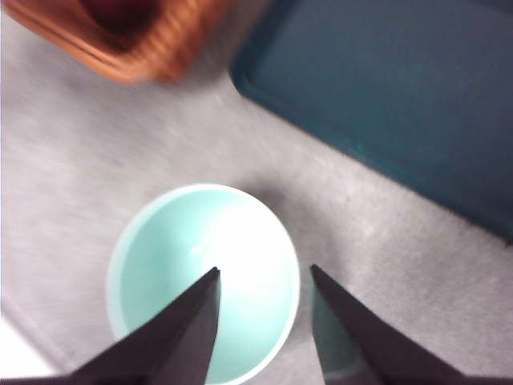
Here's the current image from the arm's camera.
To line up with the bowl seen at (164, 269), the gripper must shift left.
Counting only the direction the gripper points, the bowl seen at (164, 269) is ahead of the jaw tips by 0.11 metres.
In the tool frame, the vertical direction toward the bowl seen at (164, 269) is down.
